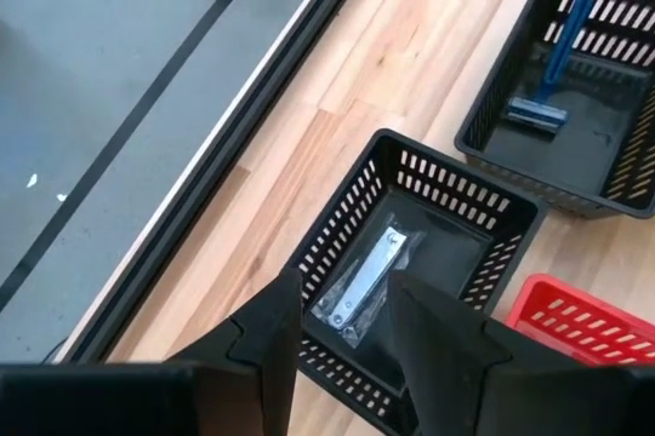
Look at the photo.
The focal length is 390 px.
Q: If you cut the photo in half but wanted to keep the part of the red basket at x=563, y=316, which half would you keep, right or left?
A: right
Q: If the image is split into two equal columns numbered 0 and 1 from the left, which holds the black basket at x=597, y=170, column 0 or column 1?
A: column 1
